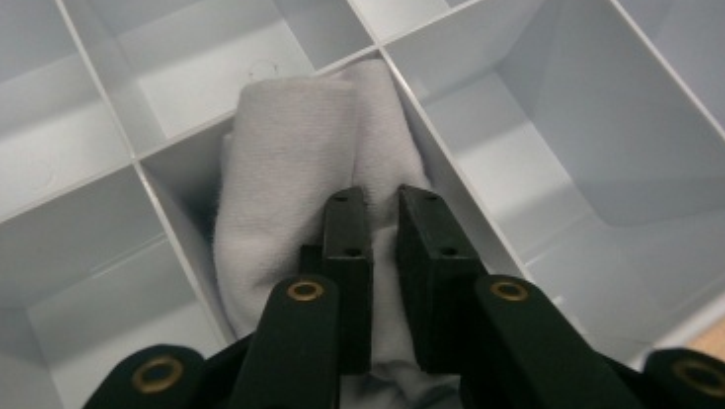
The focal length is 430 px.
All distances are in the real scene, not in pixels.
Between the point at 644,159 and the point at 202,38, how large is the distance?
15.3cm

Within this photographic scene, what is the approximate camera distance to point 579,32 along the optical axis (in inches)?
4.92

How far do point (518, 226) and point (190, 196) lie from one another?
10.7 centimetres

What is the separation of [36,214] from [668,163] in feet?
0.517

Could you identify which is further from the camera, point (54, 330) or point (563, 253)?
point (563, 253)

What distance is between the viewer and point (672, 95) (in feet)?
0.366

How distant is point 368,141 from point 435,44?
0.043 m

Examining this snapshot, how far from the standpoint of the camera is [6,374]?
0.108 m

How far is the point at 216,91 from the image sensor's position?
5.95 inches

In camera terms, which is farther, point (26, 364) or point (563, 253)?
point (563, 253)

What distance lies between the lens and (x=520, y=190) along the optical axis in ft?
0.504

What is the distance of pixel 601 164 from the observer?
0.143 meters

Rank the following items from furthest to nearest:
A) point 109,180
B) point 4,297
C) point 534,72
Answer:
point 534,72, point 4,297, point 109,180

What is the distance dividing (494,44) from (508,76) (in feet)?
0.074

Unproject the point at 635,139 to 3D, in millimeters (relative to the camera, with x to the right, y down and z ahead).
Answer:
(79, -19, 127)

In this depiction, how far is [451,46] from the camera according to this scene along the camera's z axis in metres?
0.124

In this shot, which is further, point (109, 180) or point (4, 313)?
point (4, 313)

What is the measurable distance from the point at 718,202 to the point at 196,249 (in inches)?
5.11

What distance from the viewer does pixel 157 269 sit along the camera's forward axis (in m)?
0.133

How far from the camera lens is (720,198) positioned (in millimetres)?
113

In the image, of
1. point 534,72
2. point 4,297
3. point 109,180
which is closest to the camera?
point 109,180

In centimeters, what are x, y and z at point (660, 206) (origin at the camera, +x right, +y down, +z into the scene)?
(8.8, 0.1, 12.9)

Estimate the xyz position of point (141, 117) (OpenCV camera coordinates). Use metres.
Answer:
(-0.060, -0.024, 0.112)
